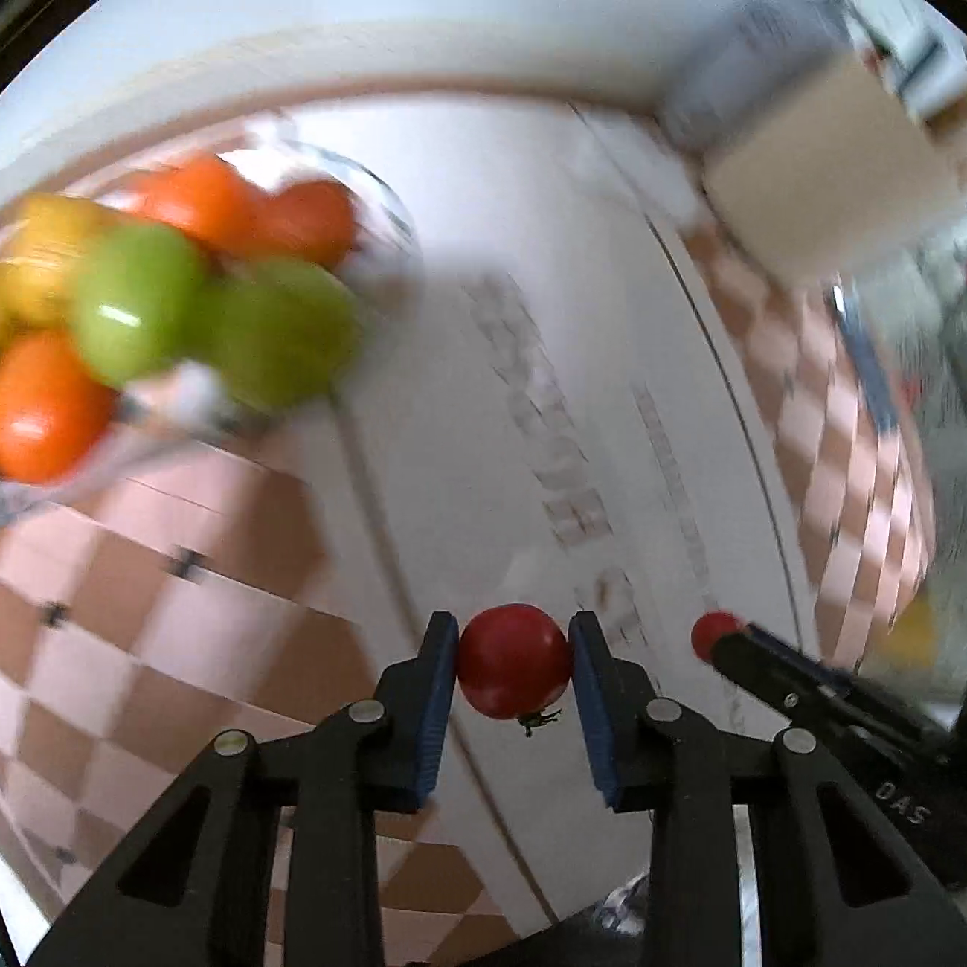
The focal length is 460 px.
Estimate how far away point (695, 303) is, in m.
0.265
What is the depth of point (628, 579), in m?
0.216
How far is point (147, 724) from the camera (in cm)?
13.3
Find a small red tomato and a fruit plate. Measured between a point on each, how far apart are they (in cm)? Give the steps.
Small red tomato: pixel (515, 660), depth: about 10.6 cm
Fruit plate: pixel (388, 216), depth: about 20.4 cm
Offset in the image plane: about 20.4 cm
Depth offset = 20.4 - 10.6 = 9.8 cm
Total distance = sqrt(offset in the image plane^2 + depth offset^2) = sqrt(20.4^2 + 9.8^2) = 22.6 cm
